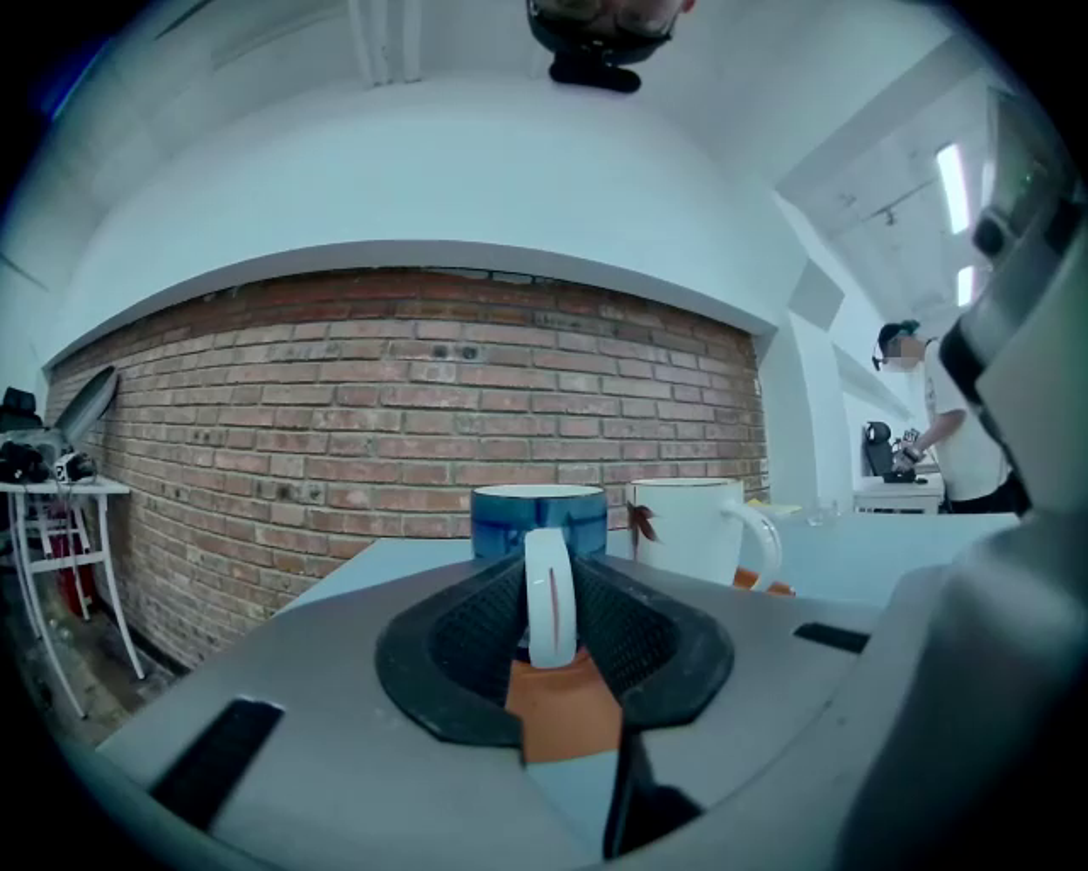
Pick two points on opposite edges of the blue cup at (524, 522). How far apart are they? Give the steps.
Physical size ≈ 6.5 cm
Edges: (471, 522), (607, 522)
Apparent size = 607 - 471 = 136 px
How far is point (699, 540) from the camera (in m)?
0.123
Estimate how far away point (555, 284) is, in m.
0.659
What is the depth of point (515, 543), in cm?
10.9
